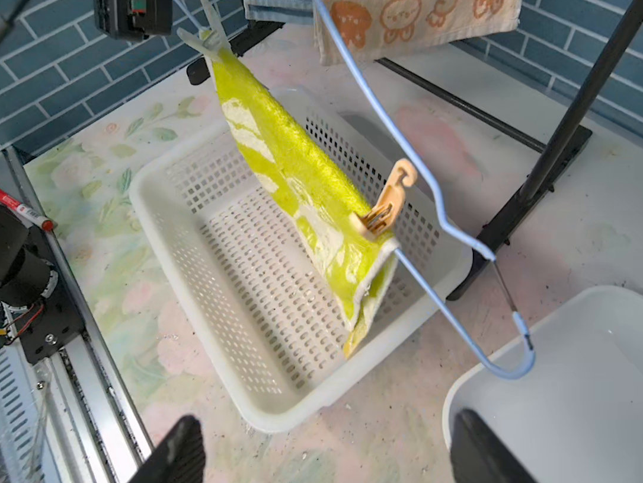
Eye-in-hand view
**Please say if the white tub at x=615, y=404 is on the left or right of the tool.**
Right.

**does the tool need to go right to center on the tan clothespin at x=385, y=201
Answer yes or no.**
Yes.

**Along the tool's pointing axis, how far past the tip is the tan clothespin at x=385, y=201? Measure in millimeters.**
Approx. 174 mm.

**For this image, determine the depth of the white tub at x=615, y=404. Measure in millimeters.**
Approx. 397 mm.

